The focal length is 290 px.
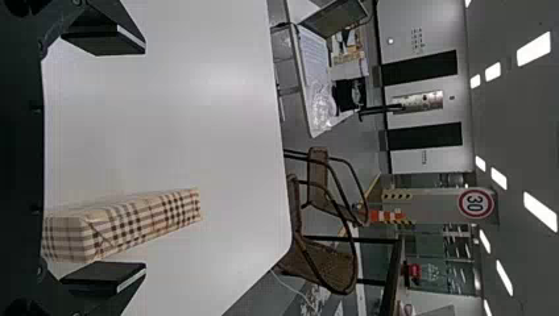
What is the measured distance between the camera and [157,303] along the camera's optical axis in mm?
345

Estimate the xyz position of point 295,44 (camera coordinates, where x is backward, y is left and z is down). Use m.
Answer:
(-1.104, -0.046, -0.436)

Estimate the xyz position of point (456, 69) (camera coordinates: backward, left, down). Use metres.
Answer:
(-8.605, -5.233, -2.658)

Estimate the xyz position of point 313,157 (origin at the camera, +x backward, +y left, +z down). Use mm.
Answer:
(-1960, -198, 5)

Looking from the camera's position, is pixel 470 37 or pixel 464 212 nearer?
pixel 464 212

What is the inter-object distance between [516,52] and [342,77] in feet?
16.473

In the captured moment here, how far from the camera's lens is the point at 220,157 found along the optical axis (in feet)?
1.560

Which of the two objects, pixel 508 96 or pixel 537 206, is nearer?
pixel 537 206

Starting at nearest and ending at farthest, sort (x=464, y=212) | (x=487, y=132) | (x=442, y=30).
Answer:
(x=464, y=212) < (x=487, y=132) < (x=442, y=30)

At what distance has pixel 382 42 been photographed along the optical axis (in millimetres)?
9410

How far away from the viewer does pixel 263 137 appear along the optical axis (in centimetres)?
60.0

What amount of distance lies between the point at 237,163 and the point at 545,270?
572.8 centimetres

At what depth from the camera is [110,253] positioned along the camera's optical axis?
18.3 cm

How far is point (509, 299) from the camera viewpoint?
237.32 inches

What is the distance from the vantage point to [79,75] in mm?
287

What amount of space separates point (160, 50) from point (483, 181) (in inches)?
366.79

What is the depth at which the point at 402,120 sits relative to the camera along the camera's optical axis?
9.526 m

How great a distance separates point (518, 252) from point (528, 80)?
10.414 ft

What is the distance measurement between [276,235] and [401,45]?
33.029 feet

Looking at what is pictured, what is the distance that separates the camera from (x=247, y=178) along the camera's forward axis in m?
0.538

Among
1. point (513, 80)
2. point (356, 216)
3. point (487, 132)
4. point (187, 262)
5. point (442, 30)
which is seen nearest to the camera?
point (187, 262)

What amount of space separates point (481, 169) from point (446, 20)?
4.545 m

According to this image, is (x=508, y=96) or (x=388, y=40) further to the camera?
(x=388, y=40)
